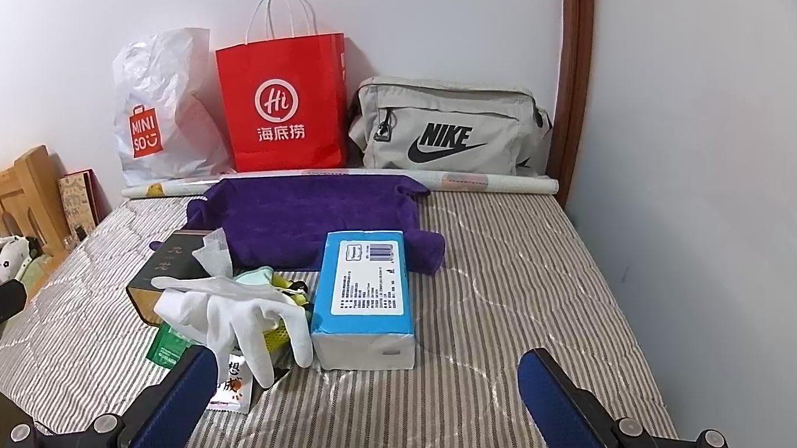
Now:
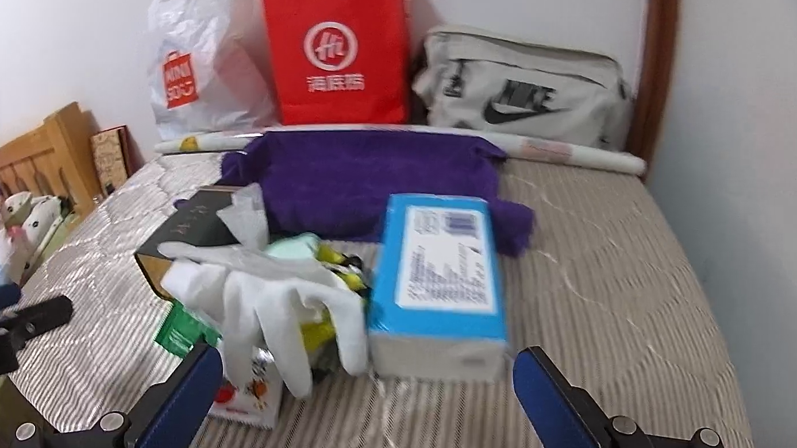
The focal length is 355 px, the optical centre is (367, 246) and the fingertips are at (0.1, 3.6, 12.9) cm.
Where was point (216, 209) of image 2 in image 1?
[191, 250]
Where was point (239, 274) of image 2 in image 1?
[216, 297]
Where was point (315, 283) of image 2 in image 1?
[272, 301]
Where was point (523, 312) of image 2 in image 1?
[436, 316]
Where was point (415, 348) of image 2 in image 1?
[347, 344]
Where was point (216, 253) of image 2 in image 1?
[197, 283]
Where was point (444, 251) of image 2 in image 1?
[366, 273]
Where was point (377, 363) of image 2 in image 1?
[321, 358]
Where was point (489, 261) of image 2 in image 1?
[401, 278]
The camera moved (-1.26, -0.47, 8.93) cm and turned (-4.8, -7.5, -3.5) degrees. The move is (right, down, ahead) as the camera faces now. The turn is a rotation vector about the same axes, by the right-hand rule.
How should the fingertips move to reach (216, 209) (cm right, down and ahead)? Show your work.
In image 1: (191, 250)
Lens distortion: too large to triangulate
Depth by eye ≈ 32.0 cm
Right of the camera ≈ -14.7 cm
Down from the camera ≈ -3.6 cm
From the fingertips = (right, down, depth) - fingertips = (-14.7, -3.6, 32.0) - (0.1, 3.6, 12.9) = (-14.8, -7.2, 19.1) cm
Between the fingers? no
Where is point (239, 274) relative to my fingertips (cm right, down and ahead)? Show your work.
In image 1: (216, 297)
Lens distortion: too large to triangulate
Depth by eye ≈ 21.7 cm
Right of the camera ≈ -8.3 cm
Down from the camera ≈ 1.8 cm
From the fingertips = (right, down, depth) - fingertips = (-8.3, 1.8, 21.7) - (0.1, 3.6, 12.9) = (-8.4, -1.8, 8.8) cm
Between the fingers? no
